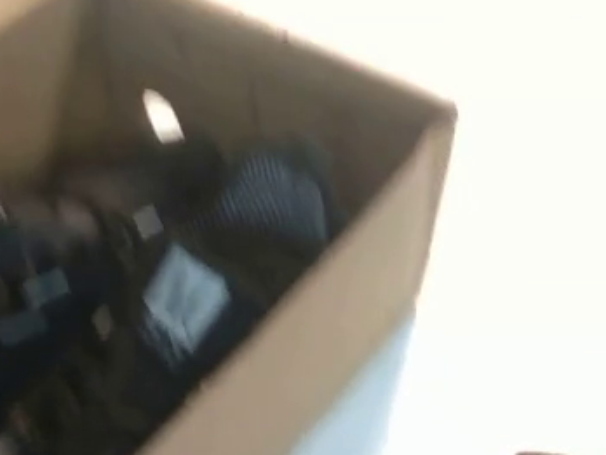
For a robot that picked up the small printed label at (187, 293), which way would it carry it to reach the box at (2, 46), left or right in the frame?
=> left
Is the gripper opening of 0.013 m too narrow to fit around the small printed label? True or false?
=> true
